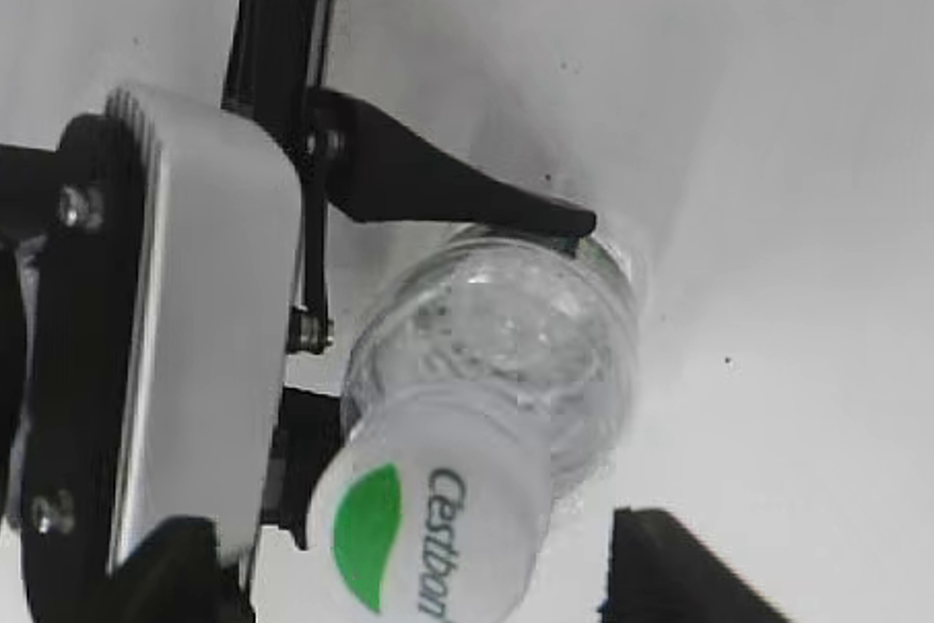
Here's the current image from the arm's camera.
Q: What's the camera depth reading for the cap near (423, 539)? Give it in centimetres.
A: about 13.4 centimetres
